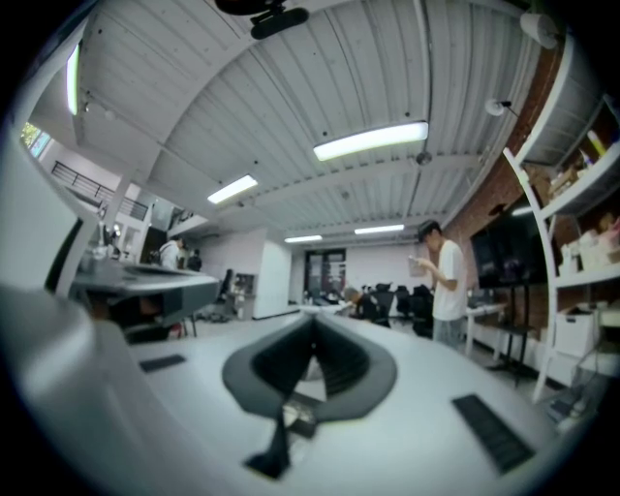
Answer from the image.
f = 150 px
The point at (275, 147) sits 5.8 feet from the camera.
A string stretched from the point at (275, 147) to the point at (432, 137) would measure 6.9 feet.
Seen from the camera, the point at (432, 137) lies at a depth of 4.3 feet.
